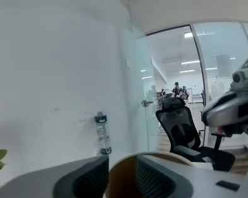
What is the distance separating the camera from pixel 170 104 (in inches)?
44.32

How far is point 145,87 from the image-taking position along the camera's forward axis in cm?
143.6

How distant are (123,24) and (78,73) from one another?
1013mm

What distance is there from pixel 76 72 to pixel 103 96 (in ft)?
0.764

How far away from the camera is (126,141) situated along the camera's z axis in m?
0.813

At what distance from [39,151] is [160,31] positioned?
234.9 cm

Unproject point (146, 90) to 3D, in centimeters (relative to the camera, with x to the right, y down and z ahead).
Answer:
(35.1, -14.7, 148.0)

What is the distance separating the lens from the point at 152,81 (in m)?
1.920

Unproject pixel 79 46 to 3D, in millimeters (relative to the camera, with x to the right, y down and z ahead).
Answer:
(-252, -310, 491)

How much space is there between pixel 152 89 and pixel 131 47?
95.4 cm

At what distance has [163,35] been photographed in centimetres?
254.1

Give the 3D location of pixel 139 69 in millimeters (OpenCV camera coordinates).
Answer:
(215, -411, 1307)

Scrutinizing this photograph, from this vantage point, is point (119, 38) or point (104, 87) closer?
point (104, 87)

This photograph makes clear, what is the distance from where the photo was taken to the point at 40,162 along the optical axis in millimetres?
242

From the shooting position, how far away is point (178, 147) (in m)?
0.653

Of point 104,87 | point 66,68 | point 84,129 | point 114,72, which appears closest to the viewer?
point 66,68

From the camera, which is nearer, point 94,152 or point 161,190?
point 161,190

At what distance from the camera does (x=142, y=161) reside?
0.084 m

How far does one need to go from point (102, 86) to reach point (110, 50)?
350 mm

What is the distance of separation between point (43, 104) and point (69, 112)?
12.6 cm

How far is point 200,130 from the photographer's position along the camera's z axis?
6.648 ft

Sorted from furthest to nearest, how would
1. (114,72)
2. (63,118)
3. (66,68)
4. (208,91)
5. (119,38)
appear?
(208,91)
(119,38)
(114,72)
(66,68)
(63,118)
